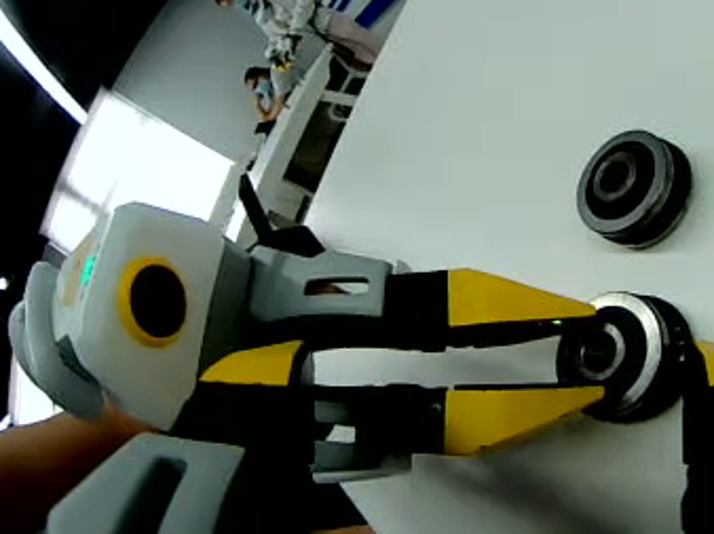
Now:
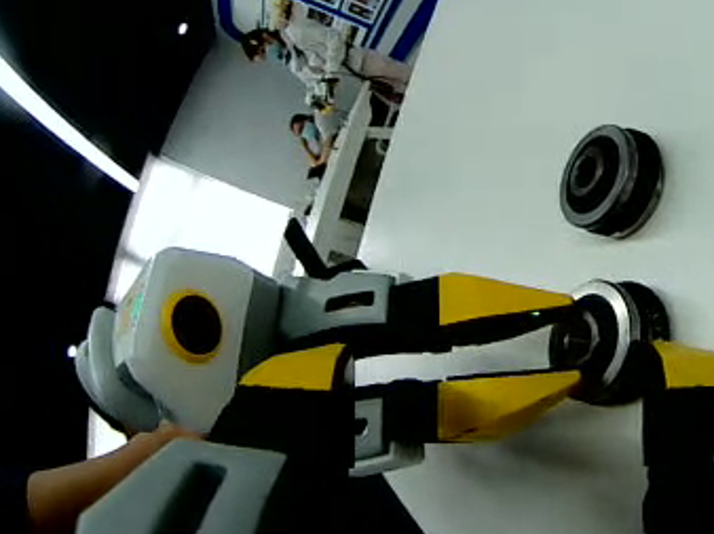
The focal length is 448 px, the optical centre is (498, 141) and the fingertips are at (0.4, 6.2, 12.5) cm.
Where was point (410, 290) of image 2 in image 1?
[411, 282]
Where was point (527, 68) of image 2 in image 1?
[531, 58]
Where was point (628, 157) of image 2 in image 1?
[664, 167]
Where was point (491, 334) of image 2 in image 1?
[498, 339]
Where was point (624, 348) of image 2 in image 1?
[655, 363]
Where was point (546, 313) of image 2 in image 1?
[567, 322]
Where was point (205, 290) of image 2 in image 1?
[171, 259]
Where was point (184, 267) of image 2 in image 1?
[150, 229]
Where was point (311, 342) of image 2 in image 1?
[283, 333]
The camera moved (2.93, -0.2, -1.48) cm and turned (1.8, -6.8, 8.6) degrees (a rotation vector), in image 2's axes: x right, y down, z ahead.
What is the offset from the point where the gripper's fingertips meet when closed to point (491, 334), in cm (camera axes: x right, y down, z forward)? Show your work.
Same point in image 1: (498, 339)
Lens distortion: small
Corrected for the turn = (498, 339) rotated by (-1.8, 6.8, -8.6) degrees = (583, 352)
Shift in x = 583 - 491 = 92 px
Pixels from centre = 583 - 498 = 85 px
Depth = (focal length * move right - pixels from centre * move ahead) / shift = (448 * 2.93 - 85 * (-1.48)) / 92 = (1312.64 - (-125.8)) / 92 = 1438.44 / 92 = 15.6 cm
Right of the camera: about -0.3 cm
Down from the camera: about 7.2 cm
From the fingertips = (right, down, depth) - fingertips = (-0.3, 7.2, 15.6) - (0.4, 6.2, 12.5) = (-0.7, 1.0, 3.1) cm
Between the fingers? no
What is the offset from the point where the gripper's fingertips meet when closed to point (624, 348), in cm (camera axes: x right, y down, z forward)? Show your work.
Same point in image 1: (655, 363)
Lens distortion: too large to triangulate
Depth: about 11.8 cm
Right of the camera: about 3.7 cm
Down from the camera: about 6.1 cm
From the fingertips = (right, down, depth) - fingertips = (3.7, 6.1, 11.8) - (0.4, 6.2, 12.5) = (3.3, -0.1, -0.7) cm
Between the fingers? maybe
